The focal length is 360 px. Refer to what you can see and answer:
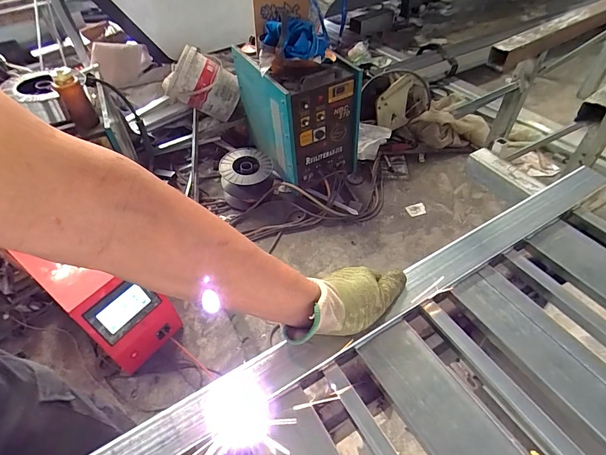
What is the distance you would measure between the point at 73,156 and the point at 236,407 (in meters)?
0.313

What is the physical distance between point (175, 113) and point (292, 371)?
2.046 m

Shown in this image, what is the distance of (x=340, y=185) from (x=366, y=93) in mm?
543

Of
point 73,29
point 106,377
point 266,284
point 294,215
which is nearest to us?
point 266,284

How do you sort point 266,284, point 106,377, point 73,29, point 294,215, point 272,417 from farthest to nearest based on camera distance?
1. point 73,29
2. point 294,215
3. point 106,377
4. point 272,417
5. point 266,284

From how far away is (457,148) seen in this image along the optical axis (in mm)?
2180

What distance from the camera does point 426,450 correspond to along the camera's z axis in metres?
0.388

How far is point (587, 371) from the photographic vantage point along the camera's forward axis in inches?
16.99

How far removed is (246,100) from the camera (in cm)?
189.4

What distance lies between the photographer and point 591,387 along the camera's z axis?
420 mm

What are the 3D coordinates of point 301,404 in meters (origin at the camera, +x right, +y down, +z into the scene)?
(-0.002, 0.204, 0.423)

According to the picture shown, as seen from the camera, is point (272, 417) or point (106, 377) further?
point (106, 377)

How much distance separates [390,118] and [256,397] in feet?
6.571

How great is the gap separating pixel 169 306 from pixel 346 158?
1.079 m

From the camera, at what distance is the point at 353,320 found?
1.422 ft

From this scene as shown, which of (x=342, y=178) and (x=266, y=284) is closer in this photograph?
(x=266, y=284)

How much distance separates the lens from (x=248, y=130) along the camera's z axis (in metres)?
2.070

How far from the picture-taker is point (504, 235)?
0.556 metres

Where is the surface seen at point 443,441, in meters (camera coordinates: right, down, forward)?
(0.148, 0.225, 0.389)

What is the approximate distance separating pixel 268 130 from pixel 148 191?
5.019 ft

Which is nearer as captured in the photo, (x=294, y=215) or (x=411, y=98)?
(x=294, y=215)

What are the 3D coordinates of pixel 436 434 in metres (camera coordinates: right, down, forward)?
(0.142, 0.221, 0.394)

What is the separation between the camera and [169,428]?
0.397m
